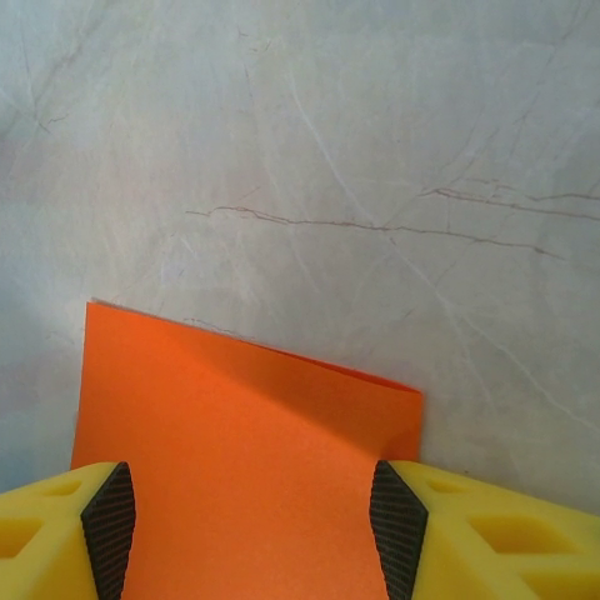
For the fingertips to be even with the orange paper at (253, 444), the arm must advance 17 millimeters.
